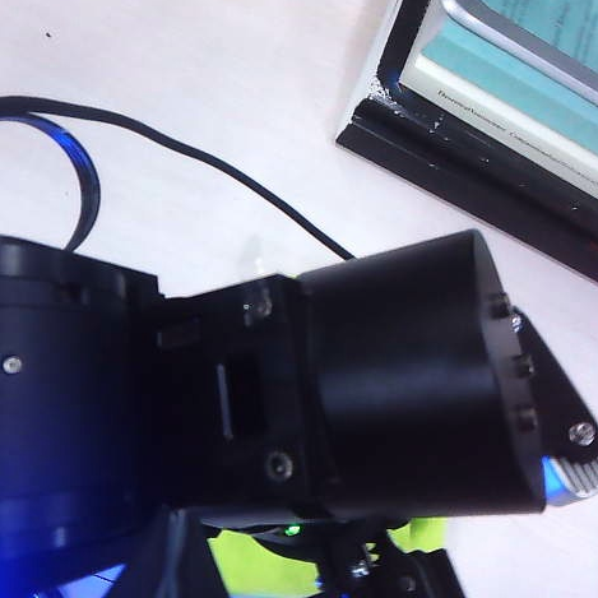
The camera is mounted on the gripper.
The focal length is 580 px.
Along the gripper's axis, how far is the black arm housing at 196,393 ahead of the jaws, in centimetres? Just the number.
2.7

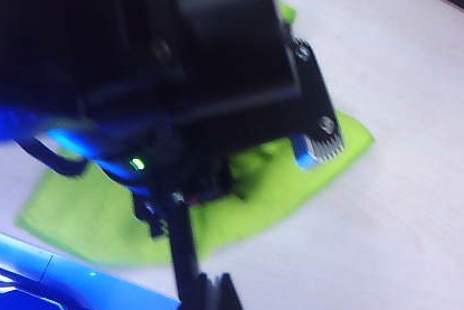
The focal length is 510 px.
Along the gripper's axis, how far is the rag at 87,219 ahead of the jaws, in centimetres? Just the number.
18.2

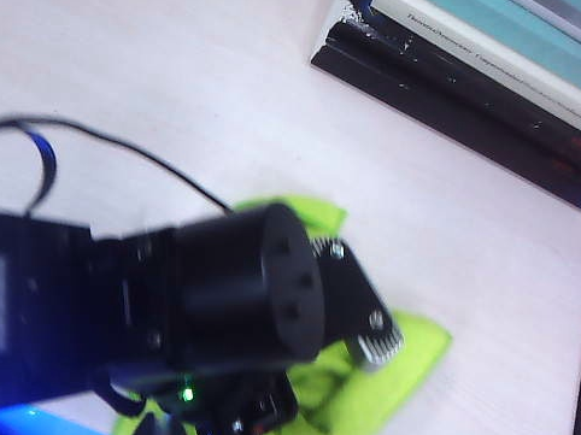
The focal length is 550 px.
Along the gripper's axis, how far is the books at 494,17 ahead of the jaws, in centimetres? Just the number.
36.1

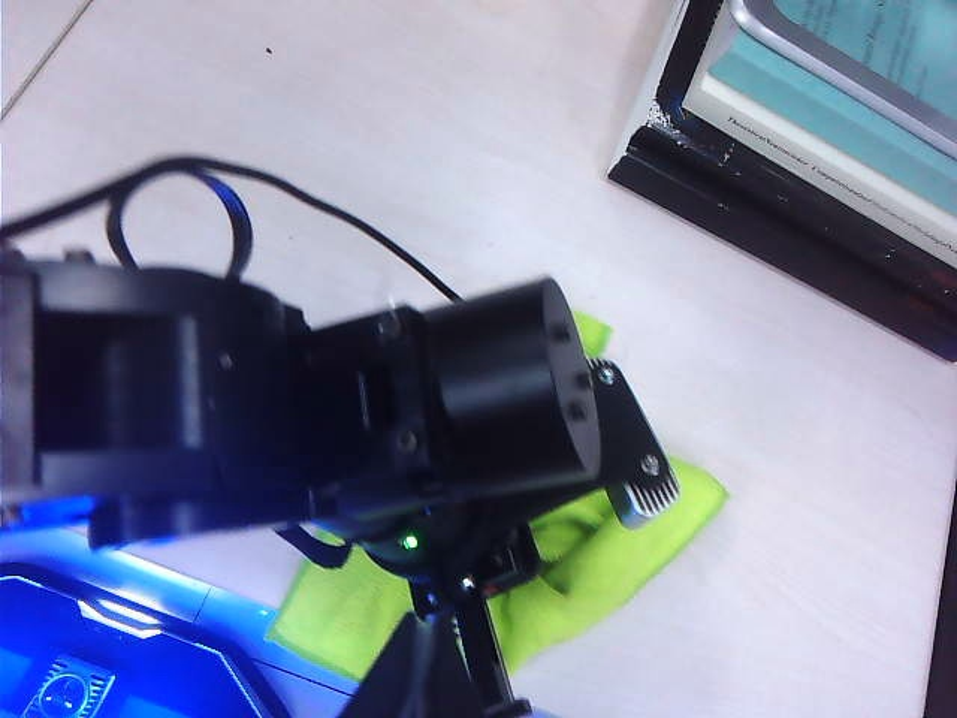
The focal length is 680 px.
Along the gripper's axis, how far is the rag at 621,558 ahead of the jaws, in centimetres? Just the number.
18.2

